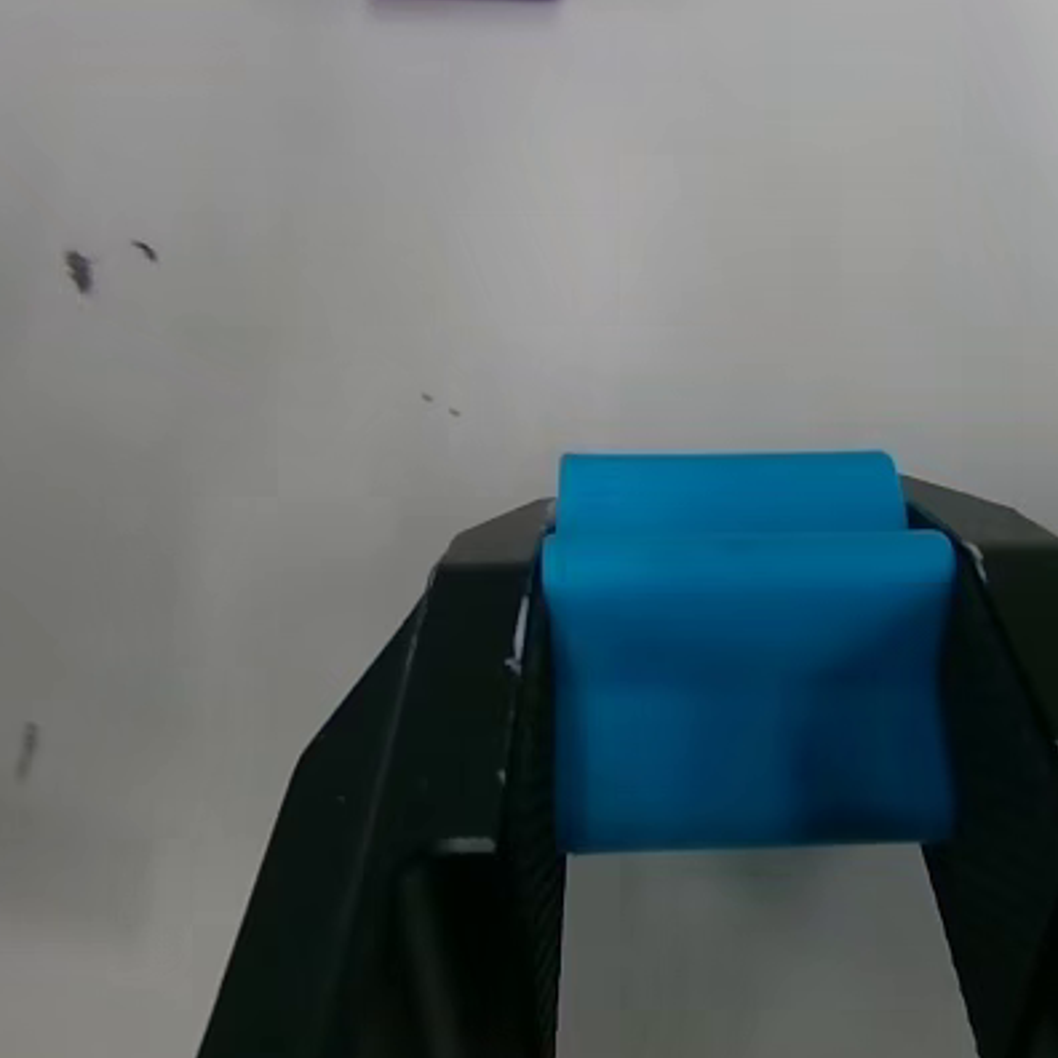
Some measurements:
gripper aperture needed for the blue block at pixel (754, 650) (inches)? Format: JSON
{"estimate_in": 1.1}
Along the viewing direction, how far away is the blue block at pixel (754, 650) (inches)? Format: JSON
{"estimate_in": 3.0}
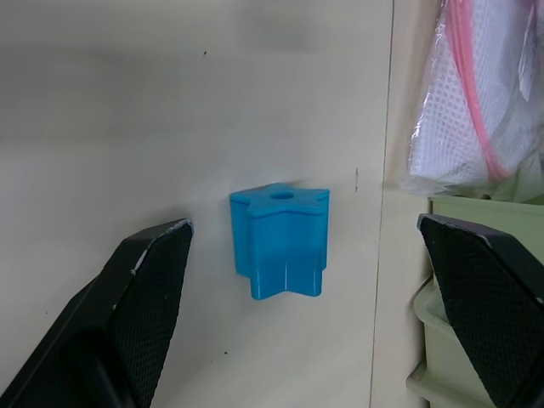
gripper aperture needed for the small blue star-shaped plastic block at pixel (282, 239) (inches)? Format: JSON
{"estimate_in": 1.3}
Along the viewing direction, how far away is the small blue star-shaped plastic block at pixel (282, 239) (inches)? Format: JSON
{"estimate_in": 4.1}
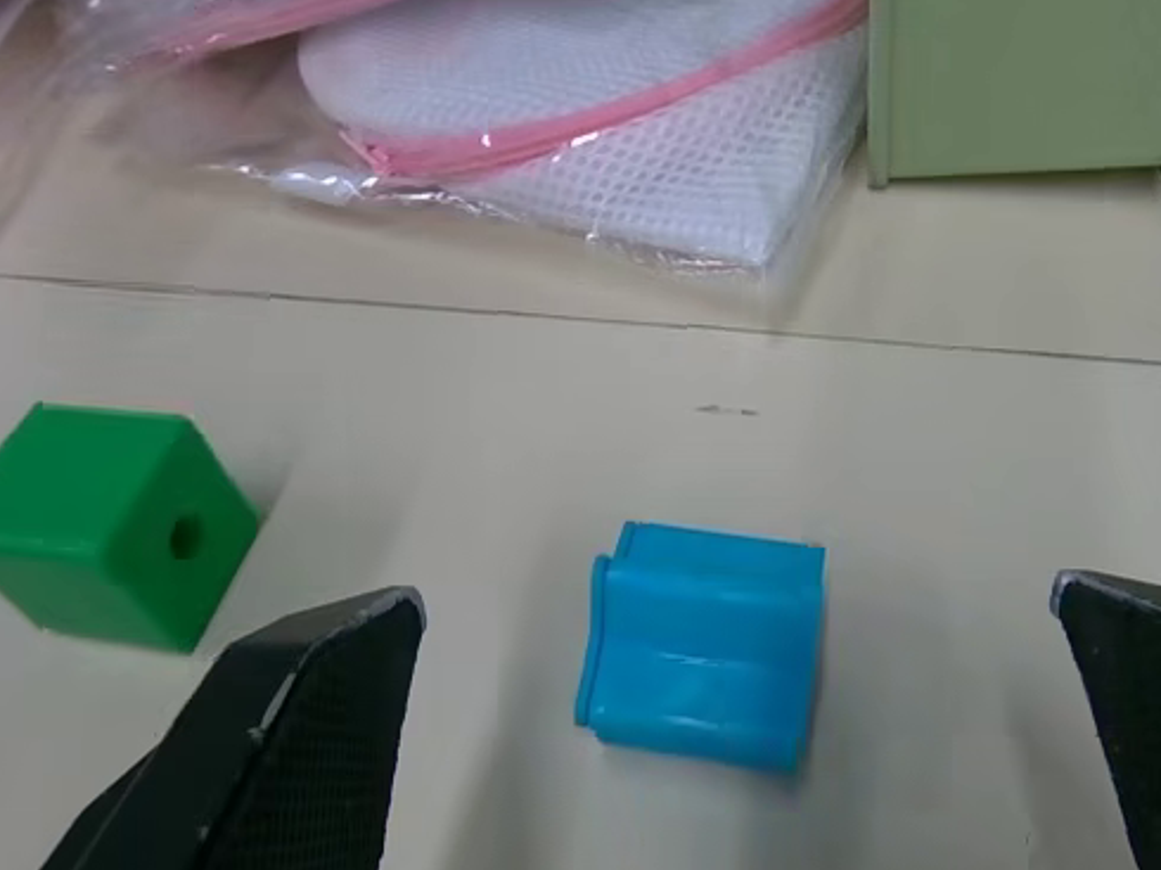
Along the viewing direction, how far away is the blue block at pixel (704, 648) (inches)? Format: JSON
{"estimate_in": 5.0}
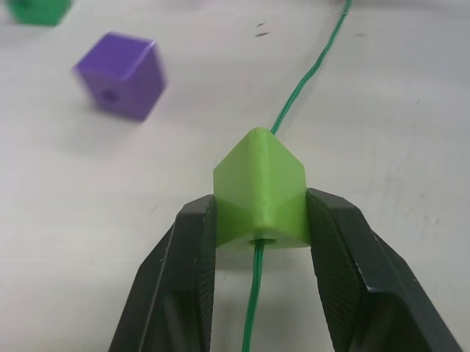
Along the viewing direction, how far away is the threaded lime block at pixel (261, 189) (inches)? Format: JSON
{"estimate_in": 3.1}
